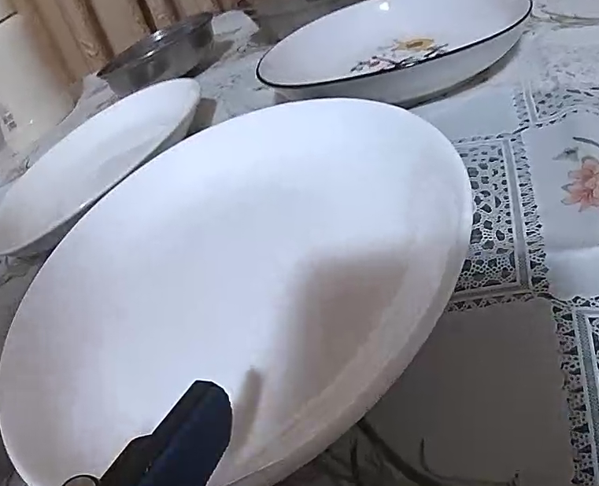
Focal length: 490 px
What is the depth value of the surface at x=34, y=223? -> 34.7 centimetres
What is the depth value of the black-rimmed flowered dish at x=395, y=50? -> 31.3 centimetres
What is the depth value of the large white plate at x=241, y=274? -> 19.6 centimetres
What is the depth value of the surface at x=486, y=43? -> 21.0 centimetres
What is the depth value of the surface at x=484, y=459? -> 10.5 centimetres
